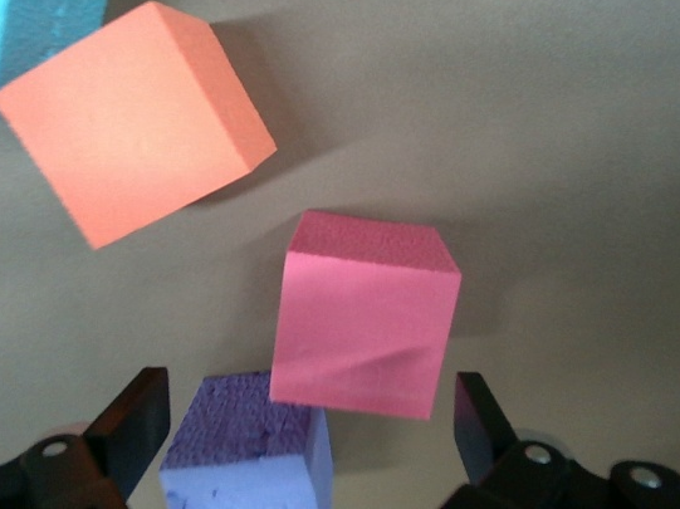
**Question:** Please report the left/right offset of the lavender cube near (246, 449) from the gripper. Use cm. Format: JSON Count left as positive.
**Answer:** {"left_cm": 2.8}

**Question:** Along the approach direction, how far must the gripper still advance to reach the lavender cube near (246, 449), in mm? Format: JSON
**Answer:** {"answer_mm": 24}

